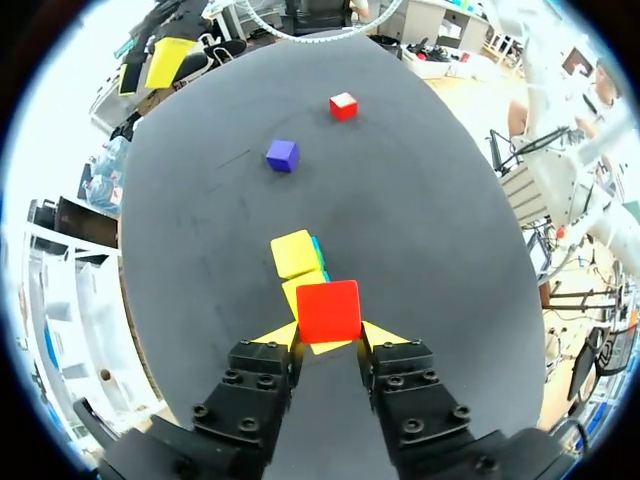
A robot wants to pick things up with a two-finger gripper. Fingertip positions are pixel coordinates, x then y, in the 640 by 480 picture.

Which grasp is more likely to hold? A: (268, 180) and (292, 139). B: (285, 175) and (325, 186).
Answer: A

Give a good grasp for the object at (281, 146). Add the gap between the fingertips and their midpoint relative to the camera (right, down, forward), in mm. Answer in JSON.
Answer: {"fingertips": [[266, 149], [305, 170]], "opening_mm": 72, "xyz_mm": [-60, -115, 263]}

